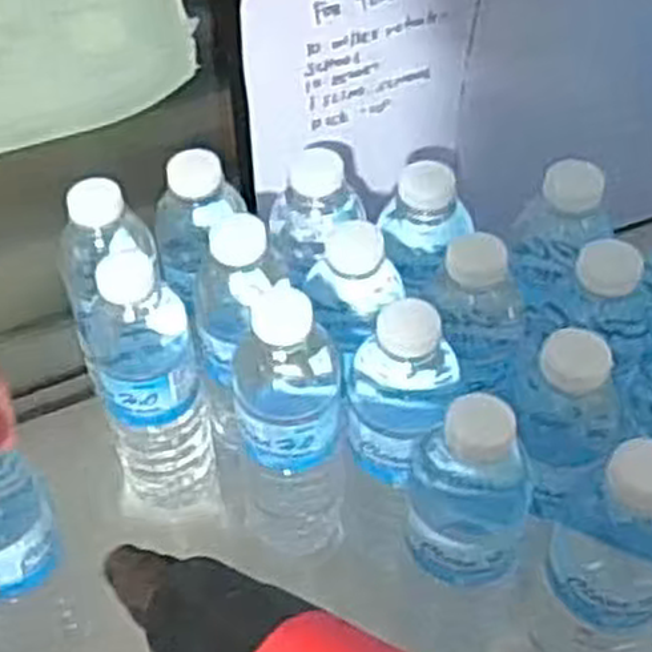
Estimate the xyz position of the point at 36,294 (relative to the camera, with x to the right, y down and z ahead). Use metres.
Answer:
(-0.204, -0.022, 0.700)

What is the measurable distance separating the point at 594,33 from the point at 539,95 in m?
0.050

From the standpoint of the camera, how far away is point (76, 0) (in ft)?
1.762

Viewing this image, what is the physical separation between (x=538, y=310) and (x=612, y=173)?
0.235m

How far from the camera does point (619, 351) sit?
57.2 cm

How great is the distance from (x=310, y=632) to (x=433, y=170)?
29.0cm

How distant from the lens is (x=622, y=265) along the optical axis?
0.536 m

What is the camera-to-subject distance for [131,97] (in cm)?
59.8

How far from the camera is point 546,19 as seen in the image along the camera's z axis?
66.3cm

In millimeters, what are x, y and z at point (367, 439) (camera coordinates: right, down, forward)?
(22, 62, 559)

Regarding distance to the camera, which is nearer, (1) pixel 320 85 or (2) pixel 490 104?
(1) pixel 320 85

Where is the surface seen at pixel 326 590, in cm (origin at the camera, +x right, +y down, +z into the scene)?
(-0.1, 16.9, 65.4)

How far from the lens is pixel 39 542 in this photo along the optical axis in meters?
0.514

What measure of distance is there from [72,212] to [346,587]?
29.2 centimetres

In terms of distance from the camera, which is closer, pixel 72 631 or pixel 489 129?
pixel 72 631

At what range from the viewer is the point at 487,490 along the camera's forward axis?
548 millimetres

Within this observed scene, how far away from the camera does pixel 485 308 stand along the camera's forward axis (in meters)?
0.569

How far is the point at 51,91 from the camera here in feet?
1.860

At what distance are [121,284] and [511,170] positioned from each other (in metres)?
0.326

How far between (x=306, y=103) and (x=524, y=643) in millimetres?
349
